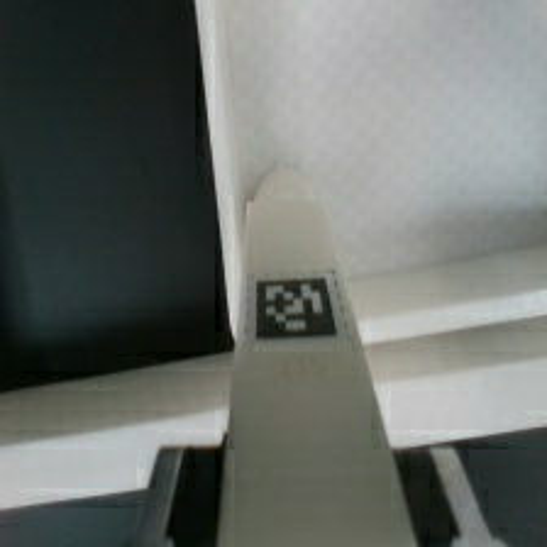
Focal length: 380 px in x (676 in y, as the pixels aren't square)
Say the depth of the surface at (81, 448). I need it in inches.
7.1in
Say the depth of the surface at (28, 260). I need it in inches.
7.6in
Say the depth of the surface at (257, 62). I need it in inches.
6.7in
